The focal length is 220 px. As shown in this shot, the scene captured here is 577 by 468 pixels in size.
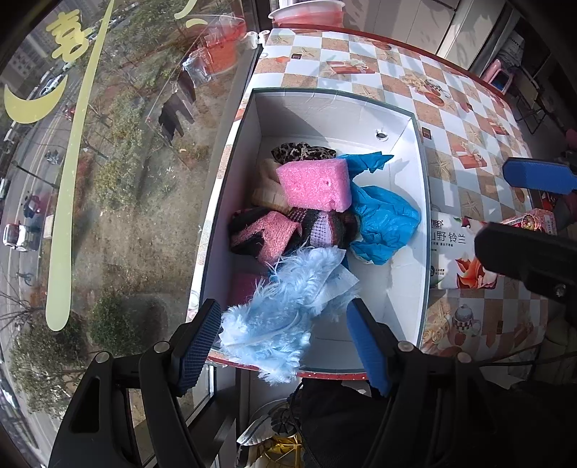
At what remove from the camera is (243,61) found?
0.90 m

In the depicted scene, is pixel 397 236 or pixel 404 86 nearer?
pixel 397 236

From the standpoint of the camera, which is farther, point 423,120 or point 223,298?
point 423,120

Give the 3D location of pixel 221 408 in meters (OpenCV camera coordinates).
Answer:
(-0.191, 0.512, 0.537)

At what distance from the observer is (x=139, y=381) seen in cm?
5.8

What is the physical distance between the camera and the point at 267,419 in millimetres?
568

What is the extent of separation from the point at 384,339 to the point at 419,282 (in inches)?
5.41

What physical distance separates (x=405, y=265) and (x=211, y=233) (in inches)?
8.09

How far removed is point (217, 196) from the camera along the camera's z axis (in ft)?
0.64

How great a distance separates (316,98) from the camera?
0.23 meters

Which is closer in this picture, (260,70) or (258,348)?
(258,348)

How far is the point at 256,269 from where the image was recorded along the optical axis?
0.897 ft

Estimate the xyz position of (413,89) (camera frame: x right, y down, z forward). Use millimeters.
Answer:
(280, -336, 322)

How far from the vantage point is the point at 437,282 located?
20.3 cm

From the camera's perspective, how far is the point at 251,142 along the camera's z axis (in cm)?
25.5

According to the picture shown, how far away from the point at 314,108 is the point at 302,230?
0.536 feet

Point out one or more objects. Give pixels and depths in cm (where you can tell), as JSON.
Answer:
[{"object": "white box", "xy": [415, 202], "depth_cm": 20.9}, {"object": "checkered tablecloth", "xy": [465, 144]}, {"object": "window", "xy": [108, 180]}]

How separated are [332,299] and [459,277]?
0.17 meters
